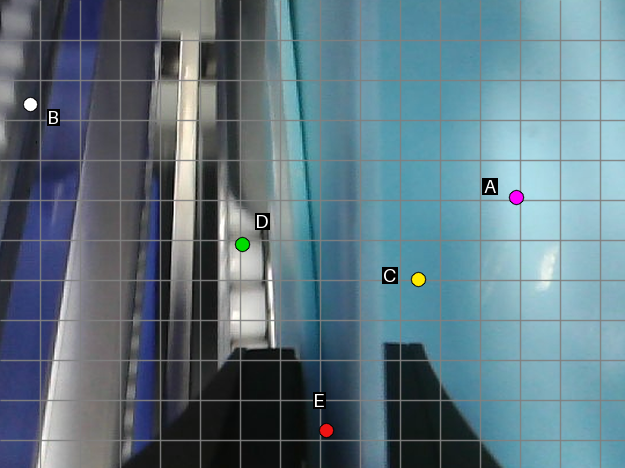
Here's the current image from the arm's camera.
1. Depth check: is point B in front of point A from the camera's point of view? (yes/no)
no
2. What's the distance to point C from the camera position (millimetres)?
approx. 214 mm
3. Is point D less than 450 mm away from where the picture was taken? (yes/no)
yes
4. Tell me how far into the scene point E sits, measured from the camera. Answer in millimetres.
approx. 99 mm
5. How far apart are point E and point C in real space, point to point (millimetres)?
approx. 121 mm
